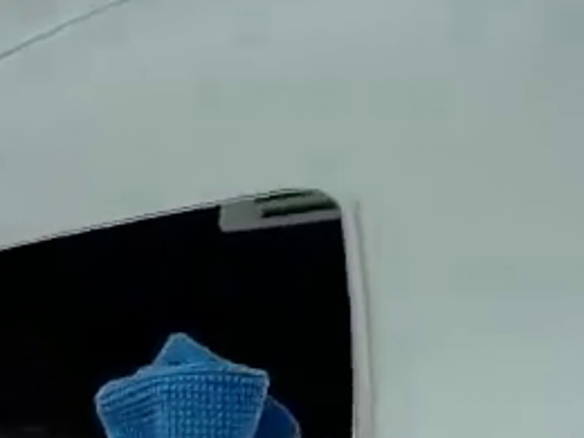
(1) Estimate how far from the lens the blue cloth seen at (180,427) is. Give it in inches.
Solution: Roughly 3.9 inches from the viewpoint.
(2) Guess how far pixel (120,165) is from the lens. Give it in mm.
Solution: About 248 millimeters.
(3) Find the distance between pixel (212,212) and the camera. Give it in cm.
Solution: Somewhere near 19.9 centimeters.
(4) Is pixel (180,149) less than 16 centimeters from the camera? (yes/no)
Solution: no
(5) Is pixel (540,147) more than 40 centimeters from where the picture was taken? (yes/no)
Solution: no
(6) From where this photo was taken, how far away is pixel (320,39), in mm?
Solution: 289 millimeters.
